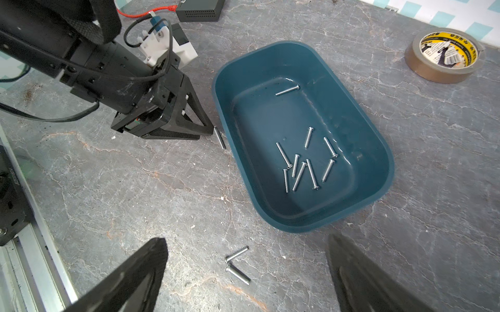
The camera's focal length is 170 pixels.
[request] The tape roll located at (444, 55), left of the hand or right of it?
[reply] right
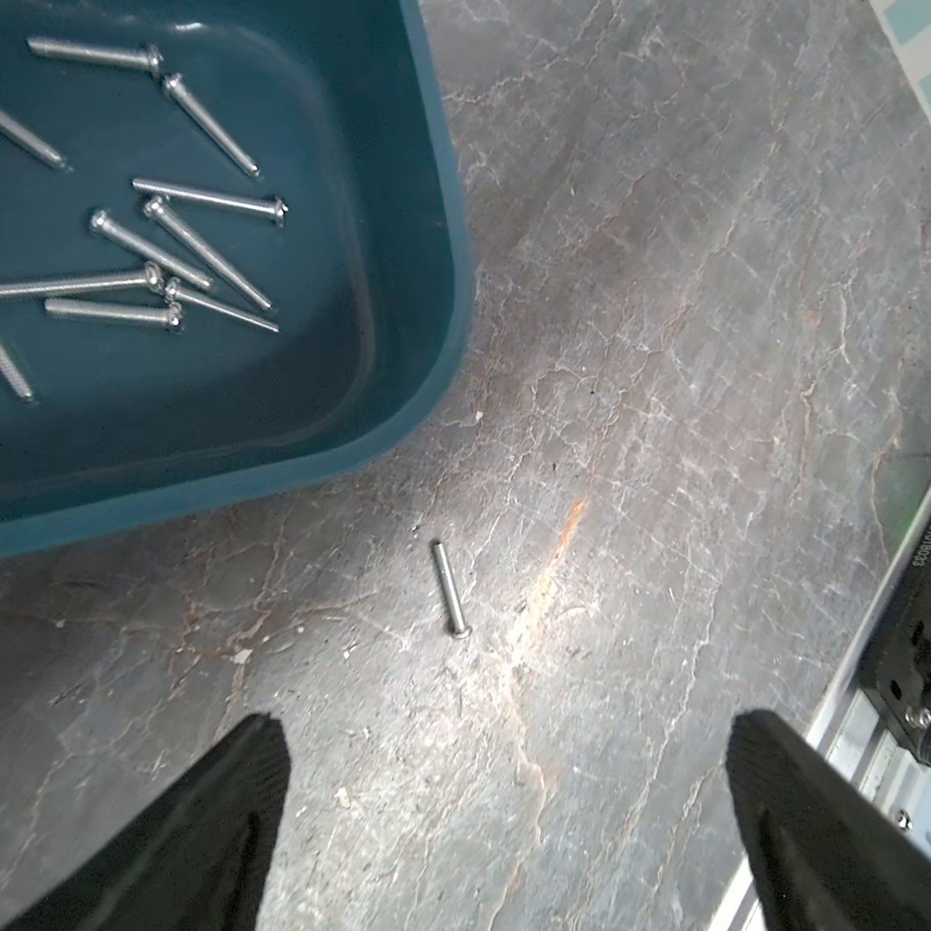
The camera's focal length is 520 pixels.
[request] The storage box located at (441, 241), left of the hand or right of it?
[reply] left
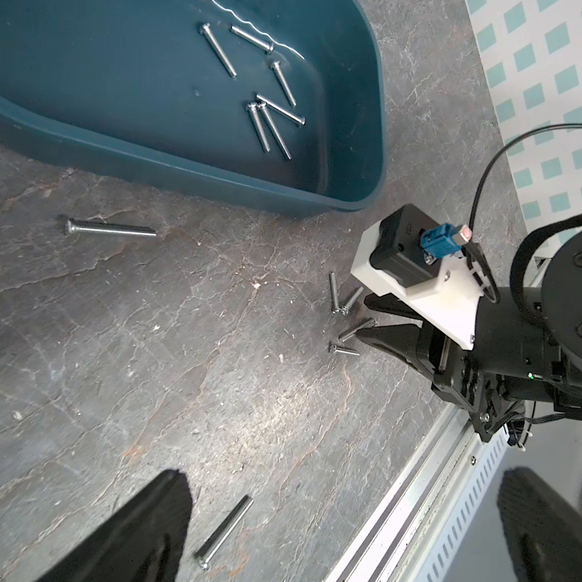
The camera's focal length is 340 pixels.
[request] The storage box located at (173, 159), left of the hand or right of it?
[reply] left
